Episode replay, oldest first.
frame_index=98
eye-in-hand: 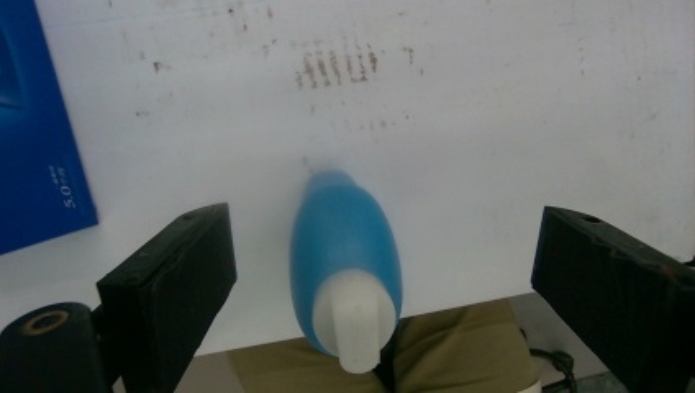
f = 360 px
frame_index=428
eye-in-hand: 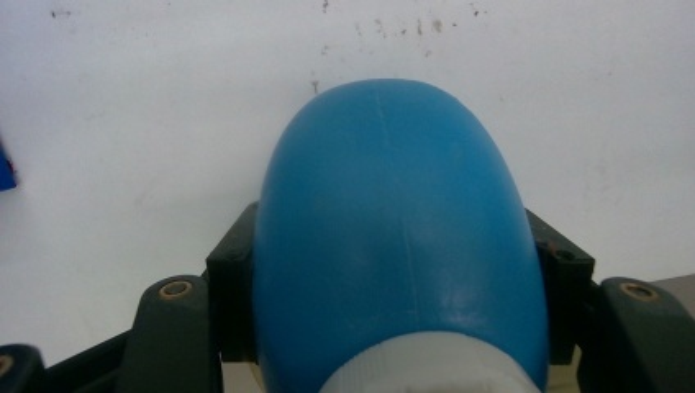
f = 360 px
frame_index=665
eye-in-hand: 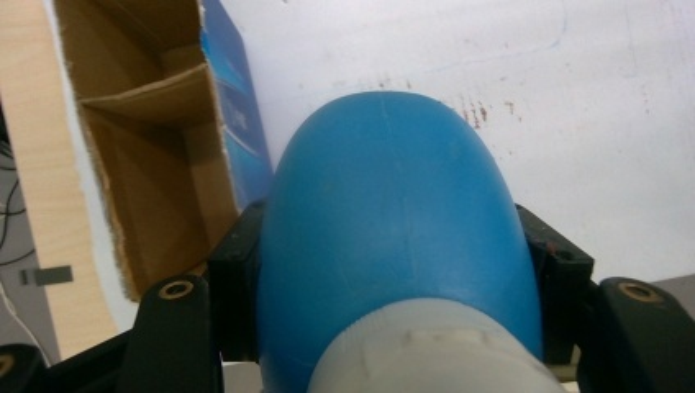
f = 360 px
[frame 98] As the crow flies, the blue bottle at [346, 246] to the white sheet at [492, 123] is 0.234 m.
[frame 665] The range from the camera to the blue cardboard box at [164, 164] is 0.356 m.
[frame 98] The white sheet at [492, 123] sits 0.327 m from the camera.
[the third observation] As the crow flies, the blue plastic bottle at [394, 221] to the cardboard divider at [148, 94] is 0.262 m.
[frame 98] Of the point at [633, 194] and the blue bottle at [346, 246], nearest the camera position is the blue bottle at [346, 246].
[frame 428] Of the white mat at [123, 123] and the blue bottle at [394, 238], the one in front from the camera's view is the blue bottle.
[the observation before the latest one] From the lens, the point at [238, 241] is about 0.085 m away.
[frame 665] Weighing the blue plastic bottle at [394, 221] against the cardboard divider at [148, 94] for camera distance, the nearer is the blue plastic bottle.
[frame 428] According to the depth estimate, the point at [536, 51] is 0.204 m from the camera.
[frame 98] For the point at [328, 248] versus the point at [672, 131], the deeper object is the point at [672, 131].
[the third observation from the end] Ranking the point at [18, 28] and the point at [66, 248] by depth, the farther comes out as the point at [66, 248].
